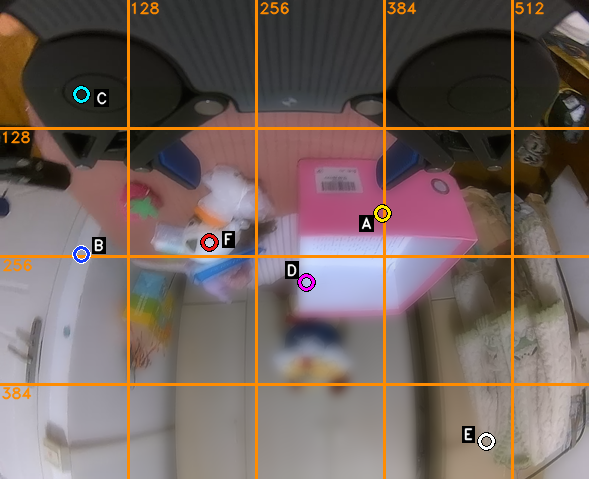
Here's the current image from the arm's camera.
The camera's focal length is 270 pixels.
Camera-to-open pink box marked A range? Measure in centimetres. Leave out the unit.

27.1

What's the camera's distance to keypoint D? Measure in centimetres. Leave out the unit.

53.7

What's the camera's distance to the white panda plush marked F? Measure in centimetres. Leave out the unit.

38.0

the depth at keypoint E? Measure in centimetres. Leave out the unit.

71.3

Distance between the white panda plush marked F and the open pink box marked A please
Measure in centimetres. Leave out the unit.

23.9

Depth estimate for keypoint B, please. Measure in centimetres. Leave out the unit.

68.1

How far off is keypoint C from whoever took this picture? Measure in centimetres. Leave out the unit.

4.4

